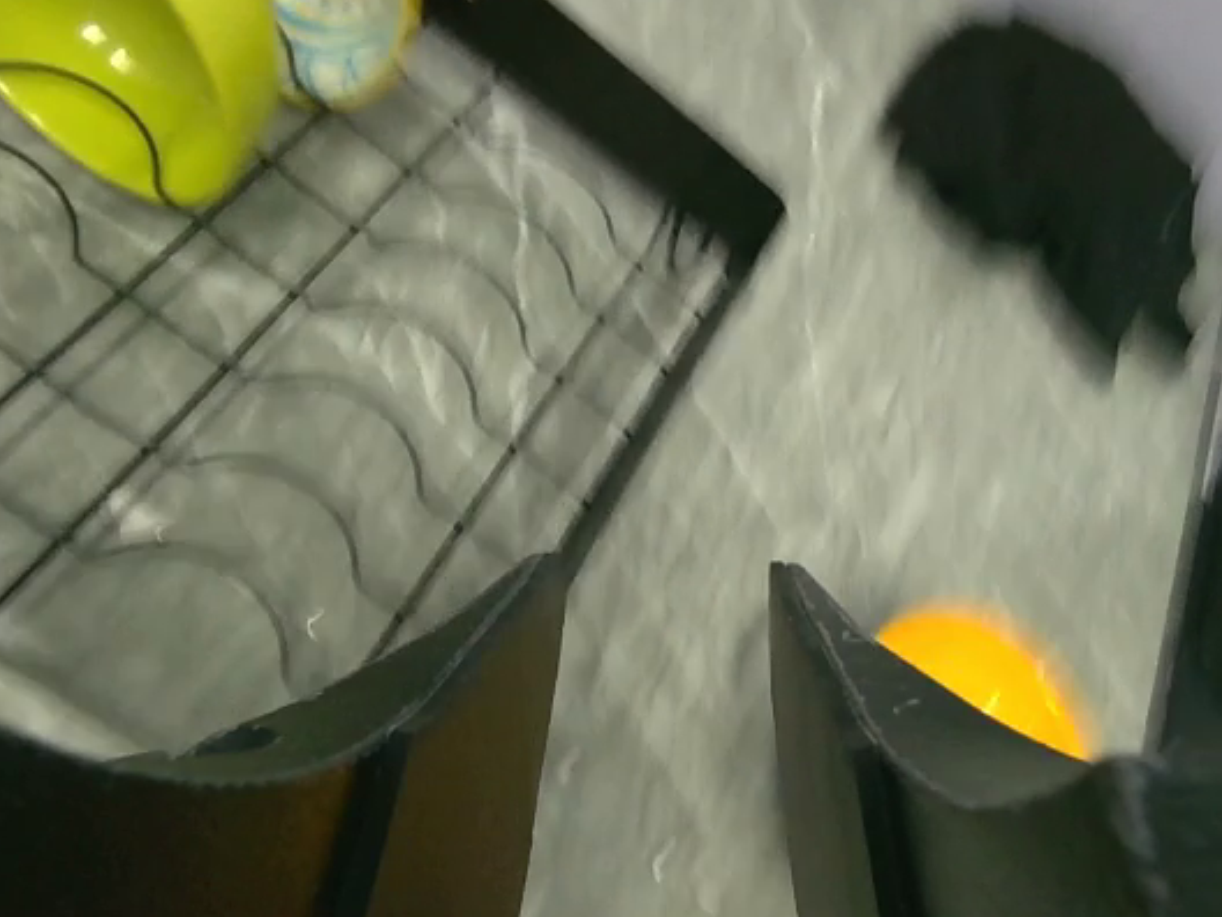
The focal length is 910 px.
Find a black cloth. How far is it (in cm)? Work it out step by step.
Location: (1019, 130)
Opposite edges: (932, 48), (1181, 287)
Apparent span = sqrt((1181 - 932)**2 + (287 - 48)**2) = 345 px
Physical span ~ 21.0 cm
Distance from the camera = focal length * physical span / apparent span = 910 * 21.0 / 345 = 55.4 cm
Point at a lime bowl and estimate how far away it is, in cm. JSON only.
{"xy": [119, 26], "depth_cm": 30.2}
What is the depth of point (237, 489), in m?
0.297
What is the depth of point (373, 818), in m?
0.066
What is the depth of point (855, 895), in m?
0.065
